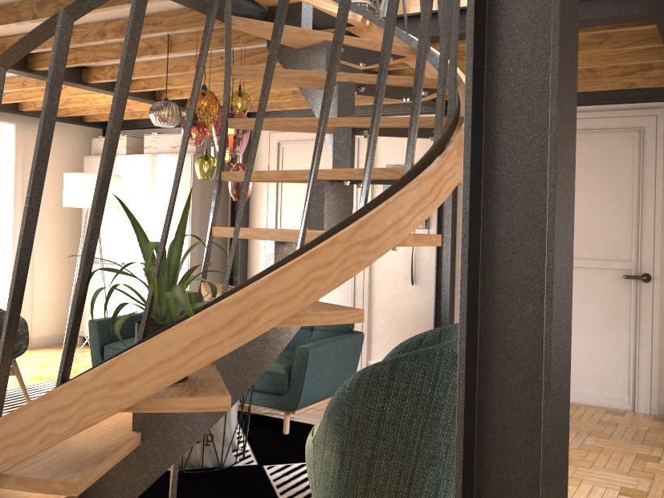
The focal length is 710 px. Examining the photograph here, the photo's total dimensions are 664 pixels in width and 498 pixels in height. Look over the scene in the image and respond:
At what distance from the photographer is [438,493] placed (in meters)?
2.80

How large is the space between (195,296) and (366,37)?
80.5 inches

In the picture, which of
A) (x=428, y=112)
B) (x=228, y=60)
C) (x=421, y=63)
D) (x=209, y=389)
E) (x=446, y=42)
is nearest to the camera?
(x=209, y=389)

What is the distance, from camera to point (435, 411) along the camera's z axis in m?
2.72

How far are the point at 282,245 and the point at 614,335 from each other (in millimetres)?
3860

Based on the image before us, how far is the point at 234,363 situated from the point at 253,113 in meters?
4.97

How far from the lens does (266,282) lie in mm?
1968

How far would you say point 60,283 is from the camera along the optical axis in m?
7.70

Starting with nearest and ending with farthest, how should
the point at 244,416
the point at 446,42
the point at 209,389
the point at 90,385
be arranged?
the point at 90,385 < the point at 209,389 < the point at 446,42 < the point at 244,416

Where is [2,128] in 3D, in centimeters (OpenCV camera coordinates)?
(-320, -118, 694)

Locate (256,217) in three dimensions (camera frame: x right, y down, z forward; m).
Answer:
(-0.76, -0.32, 7.18)

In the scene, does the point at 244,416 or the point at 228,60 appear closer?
the point at 228,60

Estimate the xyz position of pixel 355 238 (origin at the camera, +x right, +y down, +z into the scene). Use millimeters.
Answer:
(68, -32, 2085)

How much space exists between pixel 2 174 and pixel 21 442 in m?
5.67

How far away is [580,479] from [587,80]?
276cm

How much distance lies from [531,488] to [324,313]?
1066 mm

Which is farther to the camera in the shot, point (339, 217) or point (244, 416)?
point (244, 416)

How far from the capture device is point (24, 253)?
2.01 metres

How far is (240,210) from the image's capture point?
6.56 ft

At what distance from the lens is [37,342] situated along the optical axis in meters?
7.47

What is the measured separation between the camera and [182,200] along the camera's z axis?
6909mm

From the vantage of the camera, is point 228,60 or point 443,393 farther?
point 228,60

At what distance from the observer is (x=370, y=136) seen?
2223 mm
